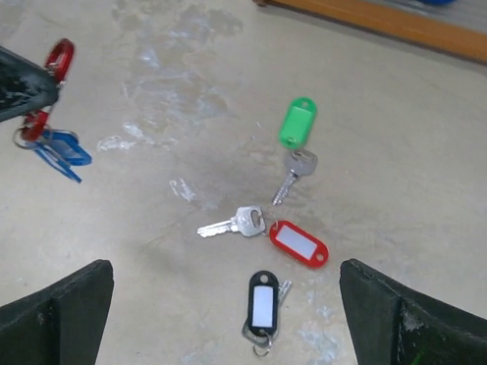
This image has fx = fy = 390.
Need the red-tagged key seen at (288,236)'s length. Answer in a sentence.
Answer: A ruler laid along the red-tagged key seen at (288,236) would read about 48 millimeters.
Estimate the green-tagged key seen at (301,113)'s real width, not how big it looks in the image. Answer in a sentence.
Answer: The breadth of the green-tagged key seen at (301,113) is about 23 millimeters.
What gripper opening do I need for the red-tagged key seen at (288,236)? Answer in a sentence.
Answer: The true width of the red-tagged key seen at (288,236) is 21 millimeters.
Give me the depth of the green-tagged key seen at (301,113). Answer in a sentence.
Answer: The green-tagged key seen at (301,113) lies at roughly 320 millimeters from the camera.
